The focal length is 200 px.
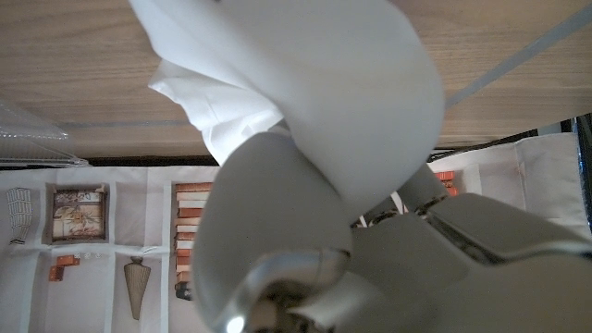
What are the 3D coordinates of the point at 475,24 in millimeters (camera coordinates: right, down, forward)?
(114, -89, 131)

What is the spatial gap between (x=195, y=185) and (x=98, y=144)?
191 millimetres

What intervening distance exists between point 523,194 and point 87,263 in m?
1.008

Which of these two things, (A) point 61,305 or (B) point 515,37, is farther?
(A) point 61,305

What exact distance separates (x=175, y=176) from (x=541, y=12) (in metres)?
0.590

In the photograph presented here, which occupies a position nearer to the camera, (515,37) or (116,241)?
(515,37)

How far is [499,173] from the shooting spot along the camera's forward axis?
43.9 centimetres

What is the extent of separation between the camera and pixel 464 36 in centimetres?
14.1

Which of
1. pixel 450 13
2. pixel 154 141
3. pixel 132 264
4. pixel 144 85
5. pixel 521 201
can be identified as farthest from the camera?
pixel 132 264

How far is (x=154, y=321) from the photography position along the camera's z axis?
481mm

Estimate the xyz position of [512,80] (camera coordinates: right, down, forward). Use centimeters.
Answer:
(20.7, -8.4, 19.7)

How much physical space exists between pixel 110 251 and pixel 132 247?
0.221 feet

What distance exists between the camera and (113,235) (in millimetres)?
509

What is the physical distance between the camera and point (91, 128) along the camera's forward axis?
1.022 feet

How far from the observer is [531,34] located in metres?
0.140

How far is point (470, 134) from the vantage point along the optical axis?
36.7 cm

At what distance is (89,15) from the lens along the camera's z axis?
0.122 metres

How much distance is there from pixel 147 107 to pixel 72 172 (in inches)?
18.73

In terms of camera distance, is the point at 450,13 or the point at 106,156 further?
the point at 106,156

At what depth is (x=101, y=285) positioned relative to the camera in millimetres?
504

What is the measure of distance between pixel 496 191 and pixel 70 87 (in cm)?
70.4

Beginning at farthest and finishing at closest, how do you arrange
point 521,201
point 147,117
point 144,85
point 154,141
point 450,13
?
point 521,201
point 154,141
point 147,117
point 144,85
point 450,13

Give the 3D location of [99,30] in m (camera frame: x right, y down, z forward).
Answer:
(-0.128, -0.087, 0.133)
